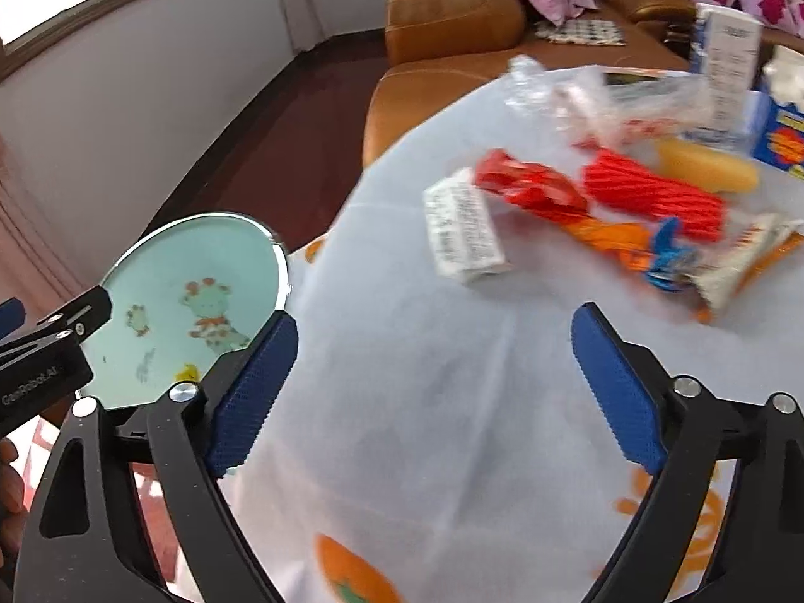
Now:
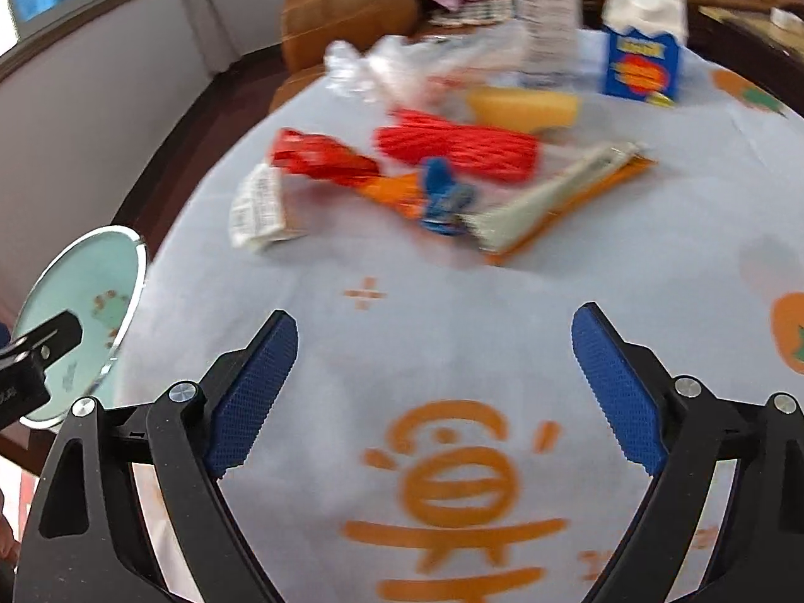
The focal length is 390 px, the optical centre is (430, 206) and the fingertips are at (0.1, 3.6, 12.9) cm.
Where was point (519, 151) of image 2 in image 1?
[715, 213]
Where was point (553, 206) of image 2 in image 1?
[746, 273]
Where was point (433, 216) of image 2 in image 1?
[659, 272]
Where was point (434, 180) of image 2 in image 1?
[663, 235]
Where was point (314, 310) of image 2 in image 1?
[540, 354]
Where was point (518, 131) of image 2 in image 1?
[704, 190]
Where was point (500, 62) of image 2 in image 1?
[694, 119]
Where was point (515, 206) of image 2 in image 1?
[728, 271]
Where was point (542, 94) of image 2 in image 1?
[721, 155]
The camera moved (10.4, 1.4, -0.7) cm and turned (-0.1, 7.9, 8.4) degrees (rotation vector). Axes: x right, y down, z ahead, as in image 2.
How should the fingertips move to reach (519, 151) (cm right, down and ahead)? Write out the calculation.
Match in image 1: (715, 213)
Lens distortion: too large to triangulate
Estimated depth ≈ 24.2 cm
Right of the camera ≈ 5.7 cm
Down from the camera ≈ -3.6 cm
Offset = (right, down, depth) - fingertips = (5.7, -3.6, 24.2) - (0.1, 3.6, 12.9) = (5.6, -7.2, 11.3) cm
Is that point where the fingertips would close? no
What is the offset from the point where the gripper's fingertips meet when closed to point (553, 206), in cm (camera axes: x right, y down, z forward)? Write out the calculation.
Match in image 1: (746, 273)
Lens distortion: too large to triangulate
Estimated depth ≈ 21.2 cm
Right of the camera ≈ 7.0 cm
Down from the camera ≈ 0.0 cm
Offset = (right, down, depth) - fingertips = (7.0, 0.0, 21.2) - (0.1, 3.6, 12.9) = (6.9, -3.6, 8.3) cm
Is that point where the fingertips would close? no
